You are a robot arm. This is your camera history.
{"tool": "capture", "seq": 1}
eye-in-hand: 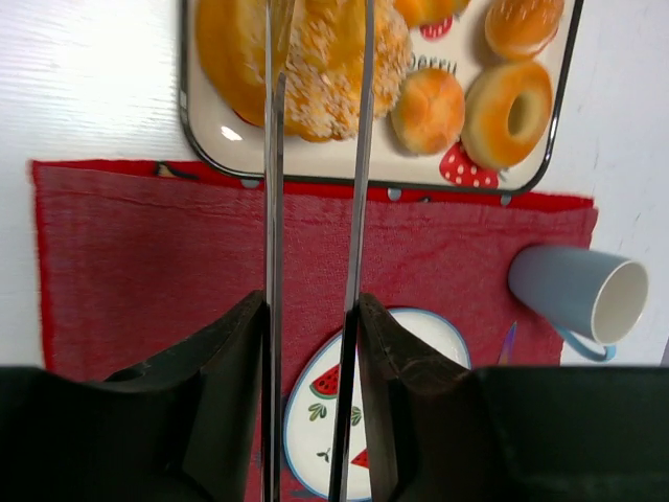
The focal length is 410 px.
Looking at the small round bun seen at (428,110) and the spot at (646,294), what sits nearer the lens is the small round bun seen at (428,110).
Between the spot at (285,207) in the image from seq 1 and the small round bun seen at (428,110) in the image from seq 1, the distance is 133 mm.
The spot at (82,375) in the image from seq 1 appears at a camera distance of 287 mm.
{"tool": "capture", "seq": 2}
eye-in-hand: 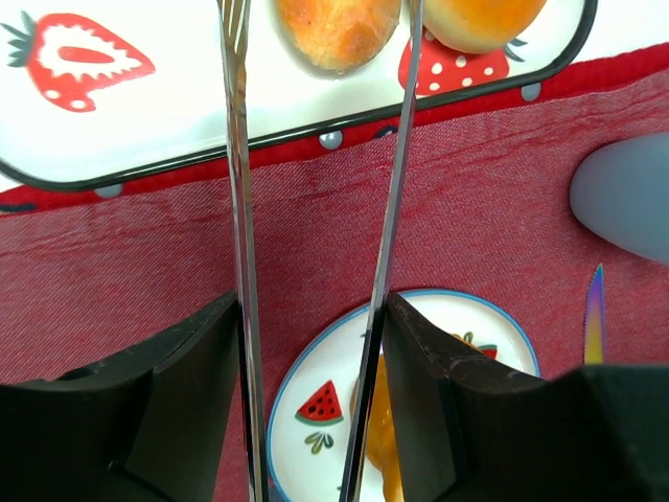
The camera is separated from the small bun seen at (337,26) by 197 mm.
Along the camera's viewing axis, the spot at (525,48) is 253 mm out.
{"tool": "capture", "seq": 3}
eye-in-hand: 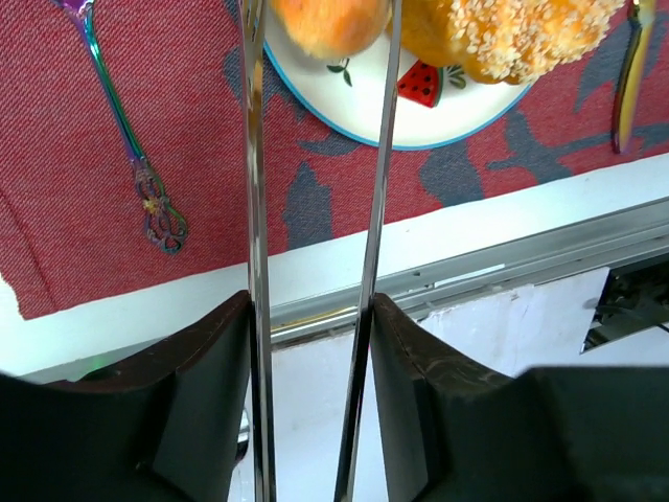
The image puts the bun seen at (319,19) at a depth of 179 mm.
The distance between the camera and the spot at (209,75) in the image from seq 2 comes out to 221 mm.
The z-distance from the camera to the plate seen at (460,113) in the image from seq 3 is 271 mm.
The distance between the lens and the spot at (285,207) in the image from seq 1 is 309 mm.
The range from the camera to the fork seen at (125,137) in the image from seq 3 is 227 mm.
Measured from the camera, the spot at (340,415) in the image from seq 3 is 402 mm away.
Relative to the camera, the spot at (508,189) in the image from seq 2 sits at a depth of 271 mm.
